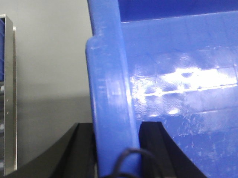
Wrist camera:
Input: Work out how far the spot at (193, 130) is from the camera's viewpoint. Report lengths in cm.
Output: Approximately 25.3 cm.
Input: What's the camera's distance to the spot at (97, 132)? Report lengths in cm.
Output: I'd estimate 8.7 cm.
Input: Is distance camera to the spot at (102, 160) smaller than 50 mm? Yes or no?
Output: No.
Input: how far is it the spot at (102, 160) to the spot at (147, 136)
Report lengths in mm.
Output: 24 mm
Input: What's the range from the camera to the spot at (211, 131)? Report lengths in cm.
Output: 26.0 cm.
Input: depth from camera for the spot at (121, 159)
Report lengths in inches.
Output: It's about 3.4 in away.
